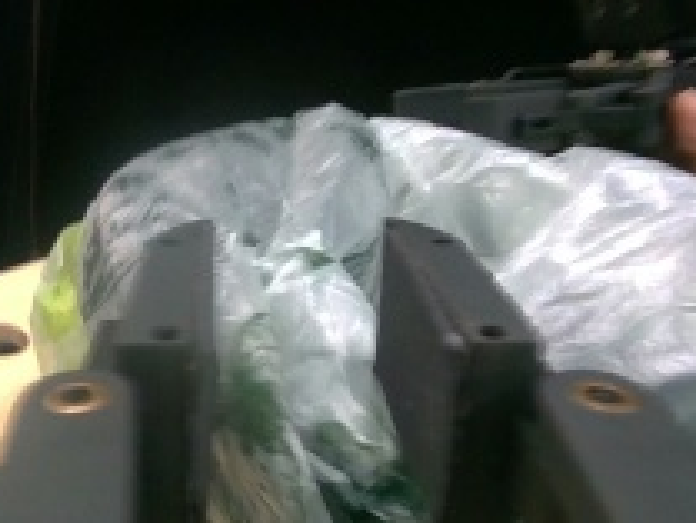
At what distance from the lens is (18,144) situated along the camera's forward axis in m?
1.562

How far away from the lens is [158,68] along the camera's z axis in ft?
5.157

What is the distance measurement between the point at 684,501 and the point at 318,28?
1422 millimetres

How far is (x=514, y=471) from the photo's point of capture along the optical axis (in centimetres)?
8.0

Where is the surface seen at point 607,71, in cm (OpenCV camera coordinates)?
(11.3, -8.5, 33.9)

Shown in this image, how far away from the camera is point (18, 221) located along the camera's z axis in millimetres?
1640

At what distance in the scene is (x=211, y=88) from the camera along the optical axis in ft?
5.021

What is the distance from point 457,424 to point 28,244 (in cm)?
177.8

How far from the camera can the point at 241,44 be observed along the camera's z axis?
147.5 cm

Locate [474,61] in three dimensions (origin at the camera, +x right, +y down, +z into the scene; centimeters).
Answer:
(21.4, -34.9, 129.5)

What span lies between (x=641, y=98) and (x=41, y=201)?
1713mm

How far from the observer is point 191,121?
1574 millimetres

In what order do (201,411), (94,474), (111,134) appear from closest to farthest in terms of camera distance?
(94,474)
(201,411)
(111,134)

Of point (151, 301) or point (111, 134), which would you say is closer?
point (151, 301)

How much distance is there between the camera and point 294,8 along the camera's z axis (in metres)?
1.406

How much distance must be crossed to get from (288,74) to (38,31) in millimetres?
568

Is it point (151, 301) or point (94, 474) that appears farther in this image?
point (151, 301)

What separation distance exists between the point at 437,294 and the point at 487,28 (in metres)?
1.272

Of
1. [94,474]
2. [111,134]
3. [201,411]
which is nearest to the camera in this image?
[94,474]

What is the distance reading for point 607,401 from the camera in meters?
0.074

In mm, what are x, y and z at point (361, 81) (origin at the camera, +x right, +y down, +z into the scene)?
(21, -345, 1390)

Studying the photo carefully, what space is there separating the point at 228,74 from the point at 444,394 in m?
1.507
